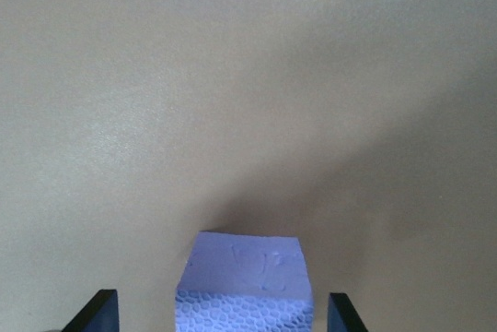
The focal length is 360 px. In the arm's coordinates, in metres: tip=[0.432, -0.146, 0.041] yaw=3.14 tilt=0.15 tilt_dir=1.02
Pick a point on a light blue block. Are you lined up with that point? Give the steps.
Light blue block: at (244, 296)
Going straight down, the gripper lands at: (223, 310)
Offset right in the picture ≈ 0.011 m
Offset up in the picture ≈ 0.014 m
Picture right, in the arm's axes = (cos(yaw), sin(yaw)) = (cos(3.14), sin(3.14)) = (-1.000, 0.002)
Picture up, in the arm's axes = (-sin(yaw), cos(yaw)) = (-0.002, -1.000)
Move = offset right · picture right + offset up · picture up = 0.011 · (-1.000, 0.002) + 0.014 · (-0.002, -1.000) = (-0.011, -0.014) m
New position = tip + move = (0.432, -0.146) + (-0.011, -0.014) = (0.421, -0.160) m
Length of the move = √((-0.011)² + (-0.014)²) = 0.018 m
Lined up (within 0.02 m)? 0.018 < 0.02, so yes
